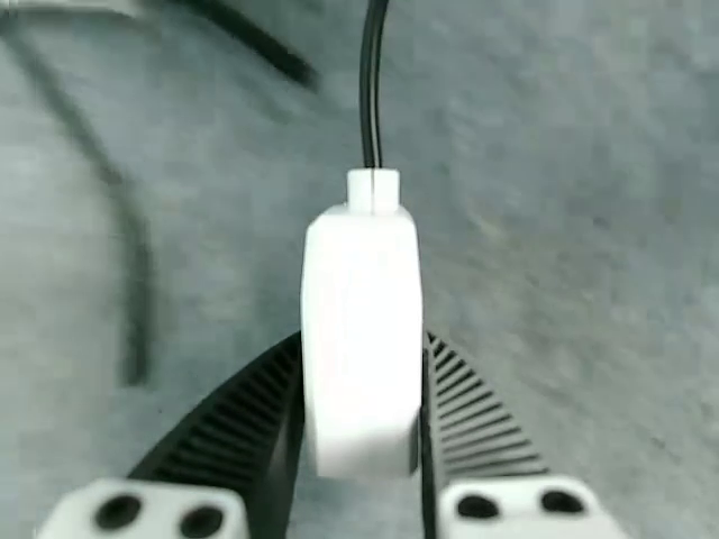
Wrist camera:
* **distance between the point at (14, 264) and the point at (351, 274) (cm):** 13.5
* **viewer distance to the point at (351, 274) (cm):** 10.1
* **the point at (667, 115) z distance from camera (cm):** 12.1
